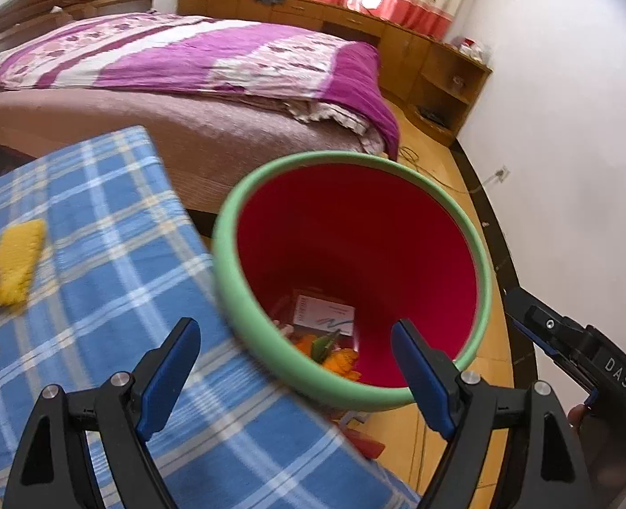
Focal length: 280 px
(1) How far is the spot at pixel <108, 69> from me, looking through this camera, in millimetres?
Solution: 542
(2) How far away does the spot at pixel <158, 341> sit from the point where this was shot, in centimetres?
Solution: 15.1
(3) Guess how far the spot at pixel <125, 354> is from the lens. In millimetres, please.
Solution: 137
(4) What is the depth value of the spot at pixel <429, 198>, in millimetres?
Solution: 280
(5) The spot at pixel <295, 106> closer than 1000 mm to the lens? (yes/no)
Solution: yes
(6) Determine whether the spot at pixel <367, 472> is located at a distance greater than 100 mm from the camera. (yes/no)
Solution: yes
